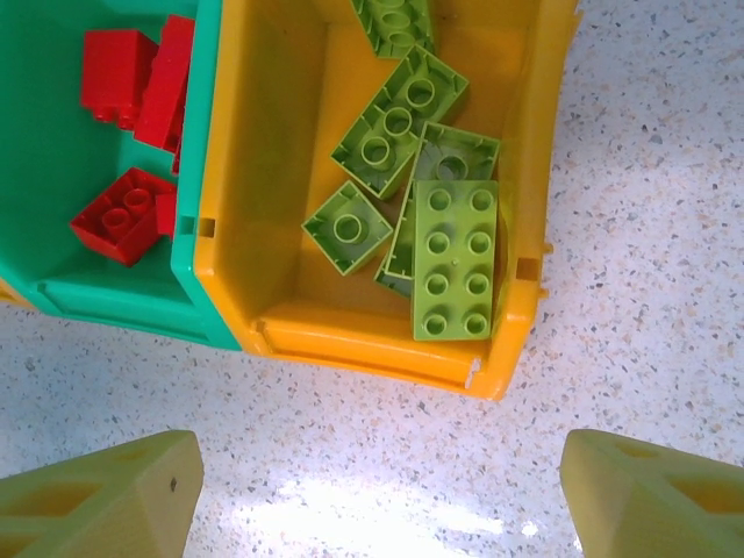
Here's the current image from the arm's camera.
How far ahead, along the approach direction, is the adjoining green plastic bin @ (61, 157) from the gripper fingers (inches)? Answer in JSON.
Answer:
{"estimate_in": 6.3}
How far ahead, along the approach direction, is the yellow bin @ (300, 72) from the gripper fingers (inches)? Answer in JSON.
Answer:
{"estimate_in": 6.3}
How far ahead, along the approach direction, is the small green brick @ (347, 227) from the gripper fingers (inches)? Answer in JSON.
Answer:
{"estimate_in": 5.3}
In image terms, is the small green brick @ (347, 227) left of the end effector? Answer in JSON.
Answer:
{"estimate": true}
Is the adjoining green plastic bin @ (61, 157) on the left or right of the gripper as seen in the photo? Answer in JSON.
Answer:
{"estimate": "left"}
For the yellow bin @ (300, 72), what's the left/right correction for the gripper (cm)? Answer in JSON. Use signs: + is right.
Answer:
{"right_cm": -3.6}
